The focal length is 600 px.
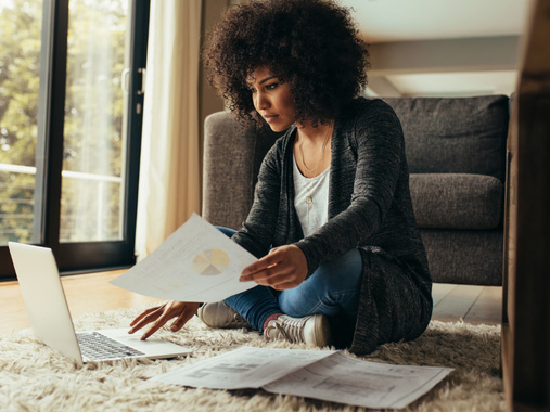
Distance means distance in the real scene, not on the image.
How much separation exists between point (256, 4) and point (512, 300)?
942mm

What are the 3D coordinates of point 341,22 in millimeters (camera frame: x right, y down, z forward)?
(144, -400, 1313)

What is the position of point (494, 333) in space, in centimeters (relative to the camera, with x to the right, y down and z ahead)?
(50, 29, 139)

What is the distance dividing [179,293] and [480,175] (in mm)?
1638

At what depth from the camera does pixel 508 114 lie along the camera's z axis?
2562 millimetres

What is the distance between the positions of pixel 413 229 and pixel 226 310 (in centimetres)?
47

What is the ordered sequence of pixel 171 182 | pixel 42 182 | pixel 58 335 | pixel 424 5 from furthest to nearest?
1. pixel 424 5
2. pixel 171 182
3. pixel 42 182
4. pixel 58 335

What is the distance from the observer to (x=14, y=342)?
1.15 metres

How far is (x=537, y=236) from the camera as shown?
582 mm

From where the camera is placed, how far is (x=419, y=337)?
4.34ft

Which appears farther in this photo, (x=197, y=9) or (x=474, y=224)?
(x=197, y=9)

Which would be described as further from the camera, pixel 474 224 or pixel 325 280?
pixel 474 224

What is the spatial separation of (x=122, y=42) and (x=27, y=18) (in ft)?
5.09

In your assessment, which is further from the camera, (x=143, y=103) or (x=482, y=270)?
(x=143, y=103)

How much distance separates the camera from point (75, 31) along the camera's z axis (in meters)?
3.26

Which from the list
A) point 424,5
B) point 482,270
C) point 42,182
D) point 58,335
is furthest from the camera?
point 424,5

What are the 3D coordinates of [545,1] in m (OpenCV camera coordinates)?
(0.19, -0.15, 0.43)

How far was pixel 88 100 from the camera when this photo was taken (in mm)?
3366

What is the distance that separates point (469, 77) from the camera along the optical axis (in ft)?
25.7

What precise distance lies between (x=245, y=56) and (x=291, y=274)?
59 cm

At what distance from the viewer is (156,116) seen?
3400 mm

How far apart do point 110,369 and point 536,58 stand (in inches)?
29.0

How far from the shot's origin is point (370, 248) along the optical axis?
3.94ft
